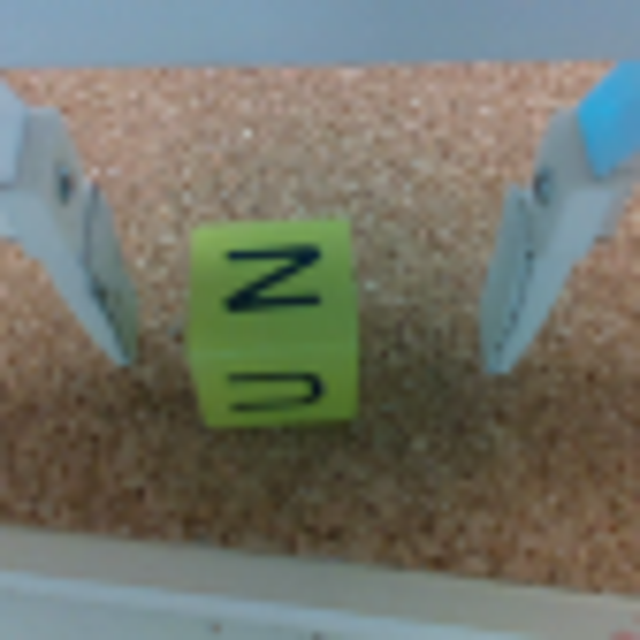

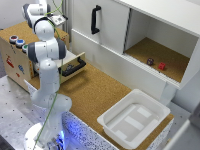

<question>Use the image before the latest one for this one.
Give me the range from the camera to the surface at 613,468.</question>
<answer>7.2 in</answer>
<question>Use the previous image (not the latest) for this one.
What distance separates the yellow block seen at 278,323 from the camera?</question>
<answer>6.0 in</answer>
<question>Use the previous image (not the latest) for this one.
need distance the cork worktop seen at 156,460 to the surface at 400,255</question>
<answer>3.3 in</answer>
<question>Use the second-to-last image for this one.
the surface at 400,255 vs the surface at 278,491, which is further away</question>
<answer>the surface at 400,255</answer>
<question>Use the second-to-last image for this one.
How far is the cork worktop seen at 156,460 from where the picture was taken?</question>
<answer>7.3 in</answer>
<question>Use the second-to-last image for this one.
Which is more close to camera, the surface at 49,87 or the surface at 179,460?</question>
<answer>the surface at 179,460</answer>
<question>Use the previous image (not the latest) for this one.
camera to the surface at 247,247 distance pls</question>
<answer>6.2 in</answer>
